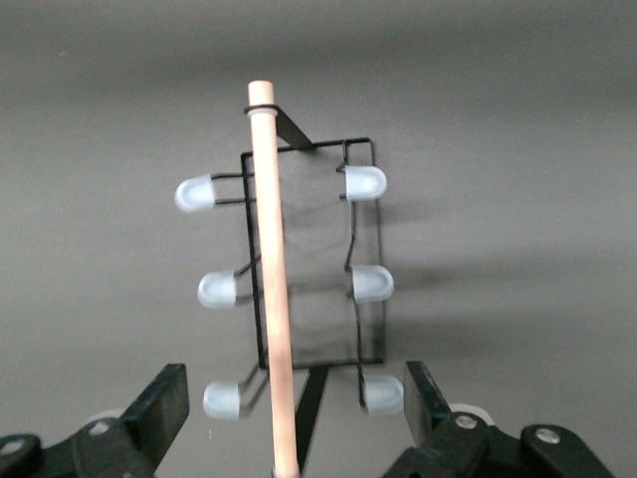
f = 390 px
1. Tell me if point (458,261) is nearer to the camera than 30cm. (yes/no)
No.
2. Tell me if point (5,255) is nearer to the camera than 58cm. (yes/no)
Yes.
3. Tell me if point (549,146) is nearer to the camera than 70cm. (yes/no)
Yes.
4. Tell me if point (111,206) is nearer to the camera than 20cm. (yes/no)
No.
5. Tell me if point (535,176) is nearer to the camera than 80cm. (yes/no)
Yes.
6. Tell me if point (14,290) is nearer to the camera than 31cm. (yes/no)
No.
